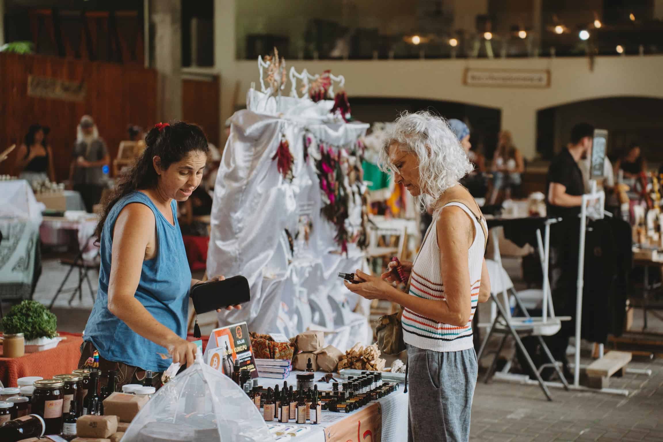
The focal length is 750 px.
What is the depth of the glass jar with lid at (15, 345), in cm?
379.9
